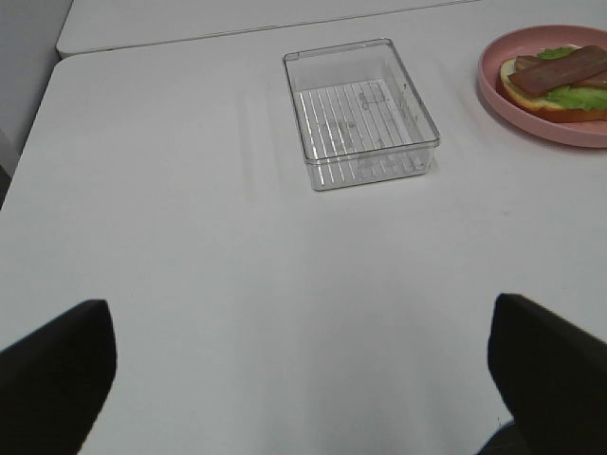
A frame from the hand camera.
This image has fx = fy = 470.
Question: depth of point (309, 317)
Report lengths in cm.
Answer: 39.2 cm

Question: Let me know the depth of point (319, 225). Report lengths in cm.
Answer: 45.5 cm

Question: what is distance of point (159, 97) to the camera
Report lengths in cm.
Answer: 60.9 cm

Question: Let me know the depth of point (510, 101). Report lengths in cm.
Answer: 52.9 cm

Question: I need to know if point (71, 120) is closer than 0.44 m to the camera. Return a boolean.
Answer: false

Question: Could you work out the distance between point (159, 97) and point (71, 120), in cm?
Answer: 11.1 cm

